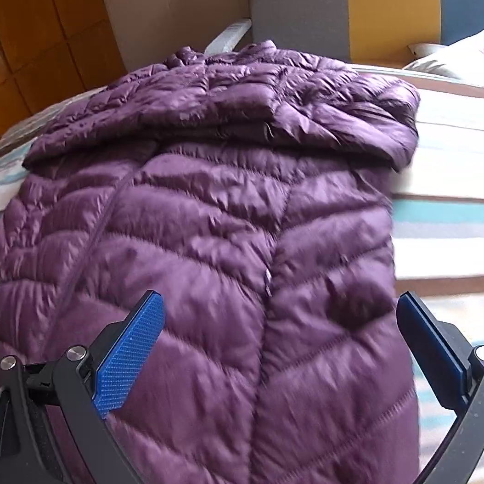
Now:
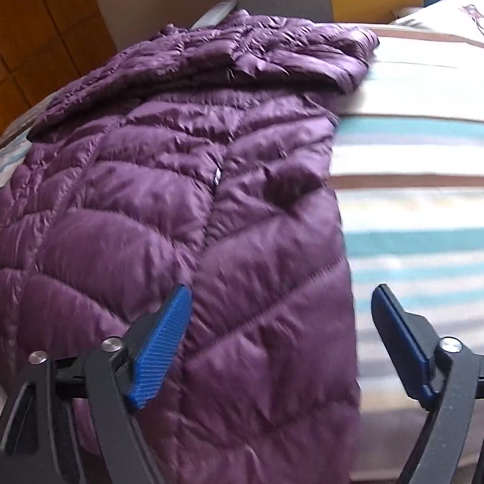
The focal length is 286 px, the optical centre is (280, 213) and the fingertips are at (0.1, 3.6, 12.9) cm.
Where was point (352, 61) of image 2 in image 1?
[404, 129]
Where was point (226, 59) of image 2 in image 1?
[264, 113]
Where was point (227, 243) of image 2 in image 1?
[291, 375]
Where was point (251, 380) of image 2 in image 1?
out of view
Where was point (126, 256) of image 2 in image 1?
[169, 383]
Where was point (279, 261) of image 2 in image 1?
[355, 403]
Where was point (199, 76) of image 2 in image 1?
[229, 127]
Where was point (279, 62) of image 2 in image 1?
[325, 123]
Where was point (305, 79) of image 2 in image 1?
[358, 151]
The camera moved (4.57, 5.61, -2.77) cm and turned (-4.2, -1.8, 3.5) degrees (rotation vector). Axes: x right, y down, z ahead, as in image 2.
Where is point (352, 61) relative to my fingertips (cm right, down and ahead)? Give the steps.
Same point in image 1: (404, 129)
Lens distortion: noticeable, but triangulation still works here
Without the rotation = (404, 129) rotated by (4.2, 1.8, -3.5) degrees = (412, 96)
Shift in x = 412 - 352 = 60 px
Pixels from centre = 412 - 280 = 132 px
Depth = (focal length · move right - pixels from centre · move ahead) / shift = (286 · 4.57 - 132 · (-2.77)) / 60 = (1307.02 - (-365.64)) / 60 = 1672.66 / 60 = 27.9 cm
Right of the camera ≈ 8.2 cm
Down from the camera ≈ -17.0 cm
Offset = (right, down, depth) - fingertips = (8.2, -17.0, 27.9) - (0.1, 3.6, 12.9) = (8.1, -20.6, 15.0) cm
Between the fingers? no
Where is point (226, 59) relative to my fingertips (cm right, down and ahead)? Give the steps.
Same point in image 1: (264, 113)
Lens distortion: too large to triangulate
Depth by eye ≈ 27.0 cm
Right of the camera ≈ -5.8 cm
Down from the camera ≈ -16.5 cm
Offset = (right, down, depth) - fingertips = (-5.8, -16.5, 27.0) - (0.1, 3.6, 12.9) = (-5.9, -20.1, 14.1) cm
Between the fingers? no
